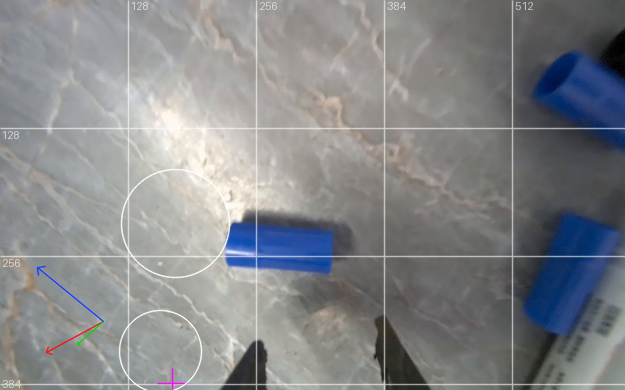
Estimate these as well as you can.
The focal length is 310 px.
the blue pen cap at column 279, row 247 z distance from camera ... 9.9 cm
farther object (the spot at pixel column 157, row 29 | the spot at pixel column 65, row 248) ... The spot at pixel column 65, row 248
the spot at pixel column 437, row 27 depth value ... 8.8 cm
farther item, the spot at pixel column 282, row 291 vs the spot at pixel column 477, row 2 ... The spot at pixel column 282, row 291
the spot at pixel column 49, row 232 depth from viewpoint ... 12.0 cm
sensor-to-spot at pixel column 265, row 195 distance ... 10.6 cm
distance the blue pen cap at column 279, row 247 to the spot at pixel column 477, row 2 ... 9.1 cm
